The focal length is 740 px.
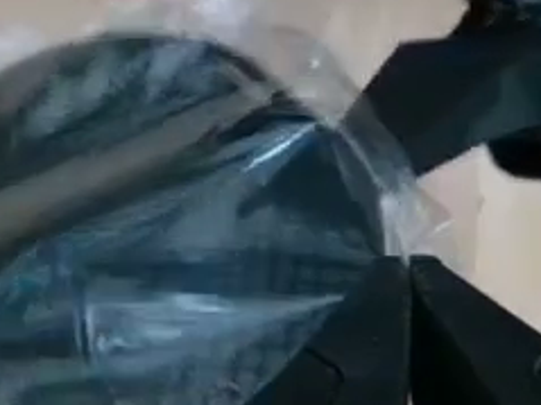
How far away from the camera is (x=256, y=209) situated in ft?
0.438

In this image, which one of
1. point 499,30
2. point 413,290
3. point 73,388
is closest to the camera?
point 413,290

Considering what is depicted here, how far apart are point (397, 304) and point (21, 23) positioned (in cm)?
14.6

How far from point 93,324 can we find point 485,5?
108 mm

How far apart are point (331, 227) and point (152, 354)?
3.7 centimetres

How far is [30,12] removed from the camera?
0.198m

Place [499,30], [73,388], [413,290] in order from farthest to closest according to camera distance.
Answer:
[499,30] > [73,388] > [413,290]

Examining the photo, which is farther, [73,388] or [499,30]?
[499,30]

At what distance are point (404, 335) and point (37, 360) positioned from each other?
0.071 metres

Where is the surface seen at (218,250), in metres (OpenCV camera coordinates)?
(-0.009, 0.008, 0.131)

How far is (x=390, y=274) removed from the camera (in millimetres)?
97

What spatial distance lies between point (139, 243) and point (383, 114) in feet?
0.178

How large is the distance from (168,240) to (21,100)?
0.039m

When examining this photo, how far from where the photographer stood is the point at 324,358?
7.3cm

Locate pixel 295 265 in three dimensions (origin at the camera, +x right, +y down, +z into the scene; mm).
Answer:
(5, 11, 131)

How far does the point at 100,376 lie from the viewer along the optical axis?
0.125 m

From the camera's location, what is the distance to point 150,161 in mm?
135

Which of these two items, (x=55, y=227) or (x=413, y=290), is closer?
(x=413, y=290)

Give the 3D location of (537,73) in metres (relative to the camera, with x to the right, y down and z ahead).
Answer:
(0.054, -0.026, 0.144)

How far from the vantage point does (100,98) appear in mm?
140

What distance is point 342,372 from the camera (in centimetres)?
7.0

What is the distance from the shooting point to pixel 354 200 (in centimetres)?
13.6

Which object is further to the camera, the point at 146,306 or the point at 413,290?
the point at 146,306
